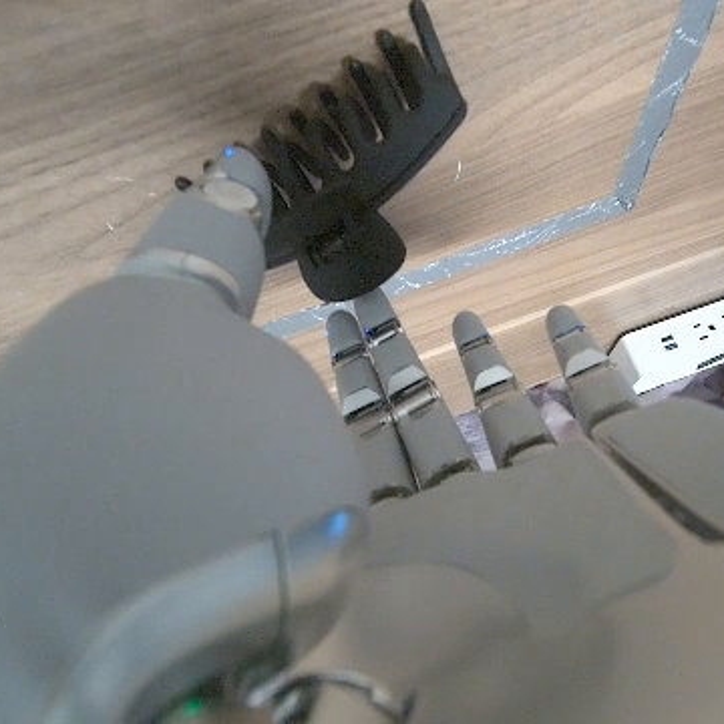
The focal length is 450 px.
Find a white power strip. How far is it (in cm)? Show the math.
Pixel: (702, 338)
Opposite edges: (681, 315), (701, 370)
Apparent size = sqrt((701 - 681)^2 + (370 - 315)^2) = 59 px
Real size: about 5.6 cm
Depth = focal length * real size / apparent size = 450 * 5.6 / 59 = 42.7 cm
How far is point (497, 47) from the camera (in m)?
0.159
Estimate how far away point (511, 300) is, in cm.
31.9
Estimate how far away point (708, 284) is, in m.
0.411
